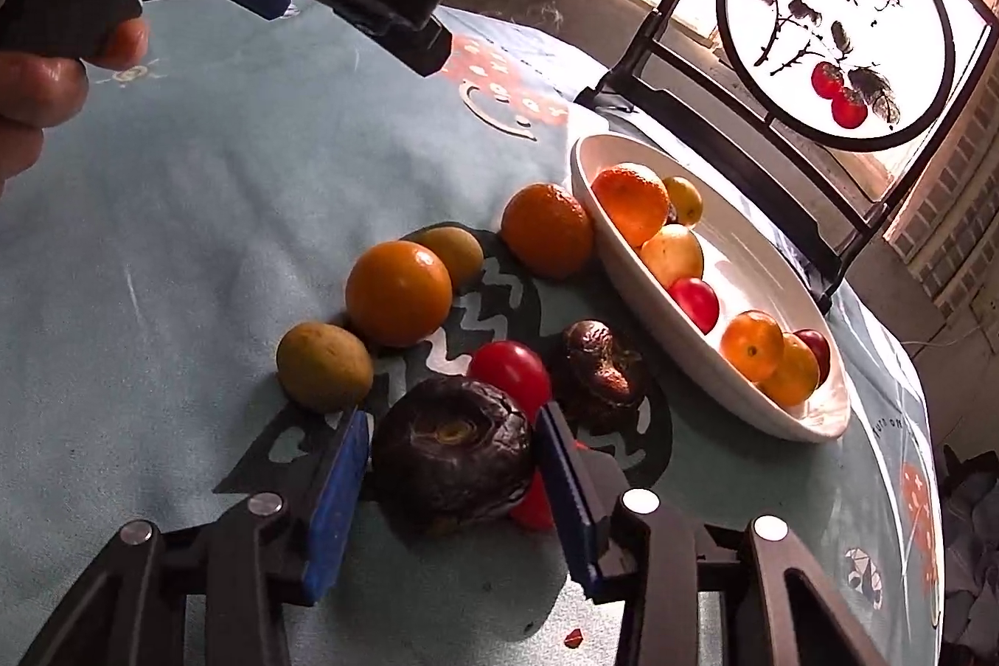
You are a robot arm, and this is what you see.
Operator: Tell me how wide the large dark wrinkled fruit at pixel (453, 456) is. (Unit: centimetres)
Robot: 4cm
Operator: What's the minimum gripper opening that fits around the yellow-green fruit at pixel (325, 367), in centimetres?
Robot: 3cm
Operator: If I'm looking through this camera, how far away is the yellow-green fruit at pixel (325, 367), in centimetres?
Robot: 12cm
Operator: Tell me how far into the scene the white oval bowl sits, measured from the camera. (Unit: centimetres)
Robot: 30cm
